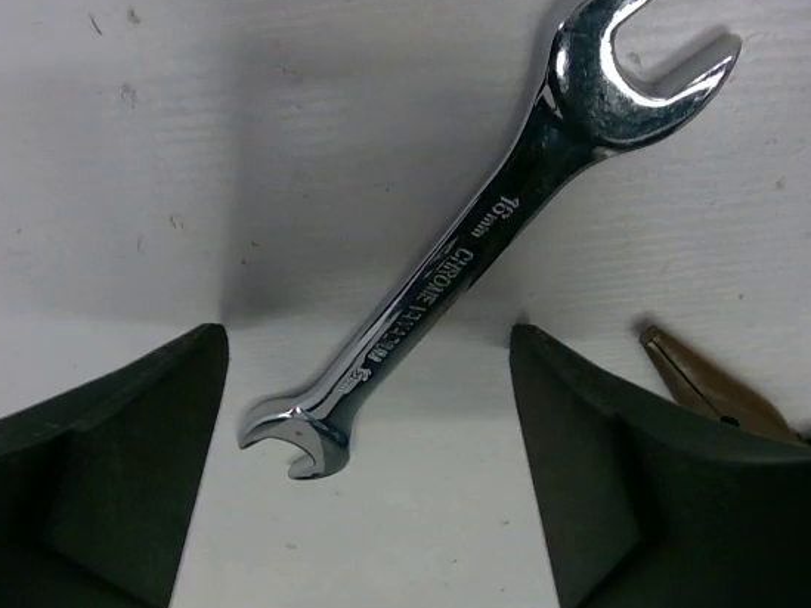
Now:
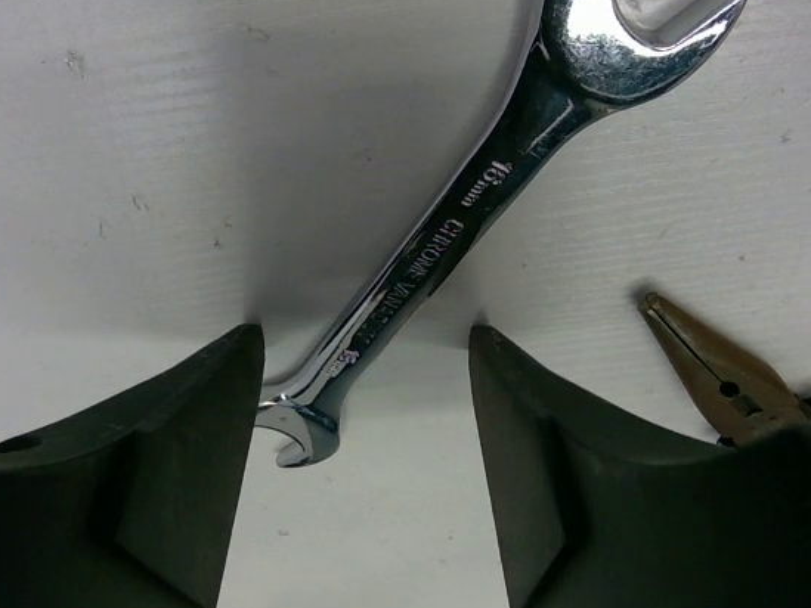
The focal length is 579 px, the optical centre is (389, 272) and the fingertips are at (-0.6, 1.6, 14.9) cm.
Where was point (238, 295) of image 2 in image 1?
[259, 310]
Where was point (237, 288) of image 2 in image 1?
[258, 303]
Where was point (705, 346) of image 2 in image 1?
[705, 380]
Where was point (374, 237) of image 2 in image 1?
[389, 262]
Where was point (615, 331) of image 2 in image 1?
[617, 361]
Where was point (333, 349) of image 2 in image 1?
[346, 366]
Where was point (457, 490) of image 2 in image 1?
[466, 509]
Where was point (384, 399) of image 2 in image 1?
[396, 413]
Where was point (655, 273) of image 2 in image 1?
[656, 308]
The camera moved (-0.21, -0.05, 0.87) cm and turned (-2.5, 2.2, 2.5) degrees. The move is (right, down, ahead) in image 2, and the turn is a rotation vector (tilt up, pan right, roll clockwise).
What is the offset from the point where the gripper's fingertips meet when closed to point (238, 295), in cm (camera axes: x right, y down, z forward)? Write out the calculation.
In image 1: (259, 310)
Lens distortion: small
With the camera's turn undone = (259, 310) rotated by (2.5, -2.2, -2.5) degrees = (237, 291)
Parallax in y = 291 − 295 = -4 px, too small to triangulate
Depth by eye ≈ 13.9 cm
Right of the camera = (x − centre x) × depth / focal length = (238 − 389) × 13.9 / 579 = -3.6 cm
Down from the camera = (y − centre y) × depth / focal length = (295 − 272) × 13.9 / 579 = 0.6 cm
From the fingertips = (right, down, depth) − fingertips = (-3.6, 0.6, 13.9) − (-0.6, 1.6, 14.9) = (-3.0, -1.0, -1.0) cm
Between the fingers? maybe
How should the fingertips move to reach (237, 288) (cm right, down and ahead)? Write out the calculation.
In image 1: (258, 303)
Lens distortion: small
With the camera's turn undone = (258, 303) rotated by (2.5, -2.2, -2.5) degrees = (236, 284)
Parallax in y = 284 − 288 = -4 px, too small to triangulate
Depth by eye ≈ 13.7 cm
Right of the camera = (x − centre x) × depth / focal length = (237 − 389) × 13.7 / 579 = -3.6 cm
Down from the camera = (y − centre y) × depth / focal length = (288 − 272) × 13.7 / 579 = 0.4 cm
From the fingertips = (right, down, depth) − fingertips = (-3.6, 0.4, 13.7) − (-0.6, 1.6, 14.9) = (-3.0, -1.2, -1.2) cm
Between the fingers? maybe
